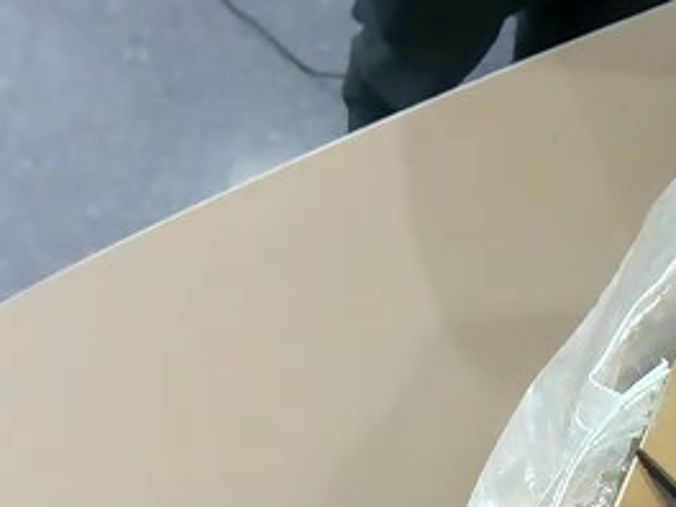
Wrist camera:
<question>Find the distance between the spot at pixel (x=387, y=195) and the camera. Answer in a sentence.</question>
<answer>Seen from the camera, the spot at pixel (x=387, y=195) lies at a depth of 45.5 cm.</answer>
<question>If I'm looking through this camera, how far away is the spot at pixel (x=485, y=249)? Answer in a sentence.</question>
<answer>The picture puts the spot at pixel (x=485, y=249) at a depth of 44.3 cm.</answer>
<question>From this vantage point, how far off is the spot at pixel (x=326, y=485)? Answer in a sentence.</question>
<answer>Measured from the camera, the spot at pixel (x=326, y=485) is 40.7 cm away.</answer>
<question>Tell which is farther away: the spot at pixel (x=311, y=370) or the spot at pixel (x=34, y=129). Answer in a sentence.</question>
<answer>Of the spot at pixel (x=311, y=370) and the spot at pixel (x=34, y=129), the more remote from the camera is the spot at pixel (x=34, y=129).</answer>
